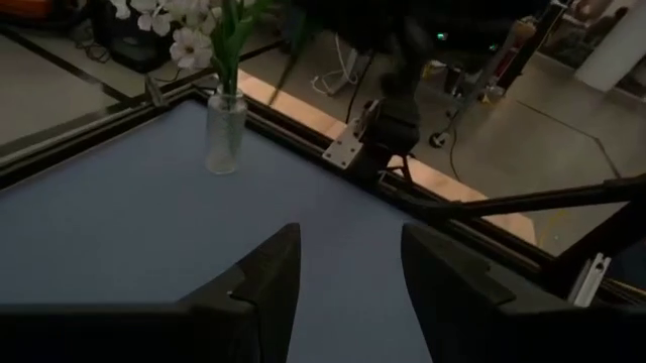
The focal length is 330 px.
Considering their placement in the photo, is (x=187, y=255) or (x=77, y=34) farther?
(x=77, y=34)

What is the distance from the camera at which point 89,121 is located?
5.525 ft

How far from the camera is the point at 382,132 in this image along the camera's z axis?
51.5 centimetres

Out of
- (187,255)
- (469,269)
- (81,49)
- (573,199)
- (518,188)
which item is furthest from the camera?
(518,188)

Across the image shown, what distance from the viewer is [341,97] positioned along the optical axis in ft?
9.079

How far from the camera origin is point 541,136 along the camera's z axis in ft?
11.287

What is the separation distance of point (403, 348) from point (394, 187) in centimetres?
28.0

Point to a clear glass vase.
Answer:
(224,131)

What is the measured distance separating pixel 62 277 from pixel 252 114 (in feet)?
1.330

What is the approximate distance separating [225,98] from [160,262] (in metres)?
0.223

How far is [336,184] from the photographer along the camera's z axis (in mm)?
580

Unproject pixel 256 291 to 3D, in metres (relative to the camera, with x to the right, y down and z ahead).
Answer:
(-0.013, 0.021, 0.064)

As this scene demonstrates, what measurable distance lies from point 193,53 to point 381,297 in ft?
1.196

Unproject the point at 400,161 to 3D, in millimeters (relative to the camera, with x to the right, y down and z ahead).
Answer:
(144, -43, 626)

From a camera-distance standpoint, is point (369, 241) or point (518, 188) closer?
point (369, 241)

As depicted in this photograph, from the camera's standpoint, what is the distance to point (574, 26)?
173.62 inches

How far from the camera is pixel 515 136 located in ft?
10.607

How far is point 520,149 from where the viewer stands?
3025 millimetres
